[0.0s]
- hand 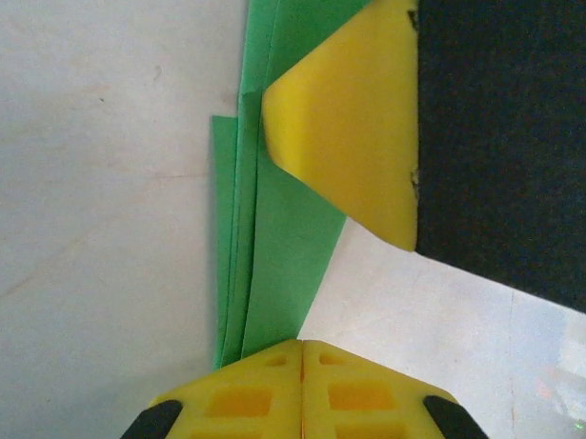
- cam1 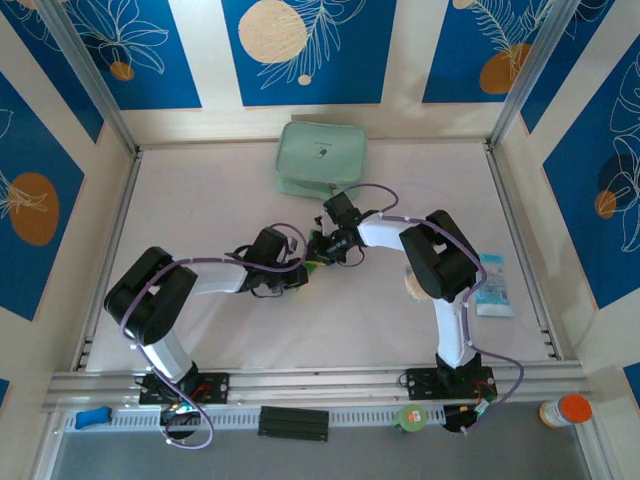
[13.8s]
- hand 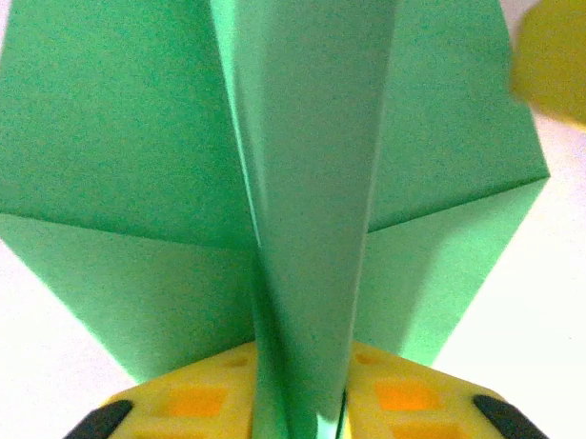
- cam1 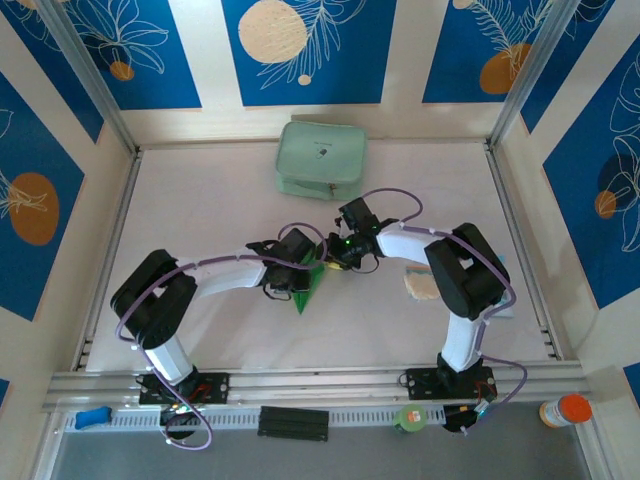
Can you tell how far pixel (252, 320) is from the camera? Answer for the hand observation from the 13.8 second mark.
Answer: 8.7 cm
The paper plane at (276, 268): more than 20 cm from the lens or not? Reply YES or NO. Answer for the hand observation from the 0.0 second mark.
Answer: NO
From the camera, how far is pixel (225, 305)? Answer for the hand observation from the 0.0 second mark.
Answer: 8.4 cm
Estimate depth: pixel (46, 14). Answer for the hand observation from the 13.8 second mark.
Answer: 7.4 cm
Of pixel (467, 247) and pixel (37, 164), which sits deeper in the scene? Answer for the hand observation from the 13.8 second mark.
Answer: Pixel (467, 247)
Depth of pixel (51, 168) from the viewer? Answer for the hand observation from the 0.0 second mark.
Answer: 6.1 cm
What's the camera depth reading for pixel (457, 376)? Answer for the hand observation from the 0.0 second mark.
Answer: 15.9 cm
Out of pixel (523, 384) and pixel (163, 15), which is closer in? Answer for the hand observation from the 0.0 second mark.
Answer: Pixel (163, 15)
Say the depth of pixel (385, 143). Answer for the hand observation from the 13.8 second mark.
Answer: 9.6 cm
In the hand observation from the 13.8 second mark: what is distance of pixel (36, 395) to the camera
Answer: 9.2 cm
